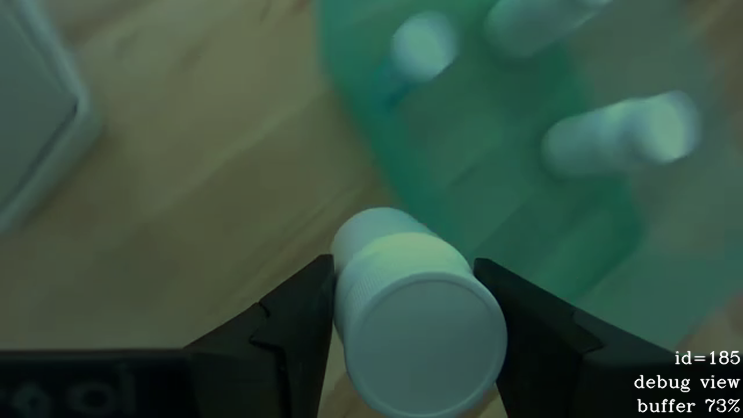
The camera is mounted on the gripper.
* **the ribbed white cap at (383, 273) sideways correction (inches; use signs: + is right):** -0.3
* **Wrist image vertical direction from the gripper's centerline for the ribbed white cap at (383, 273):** up
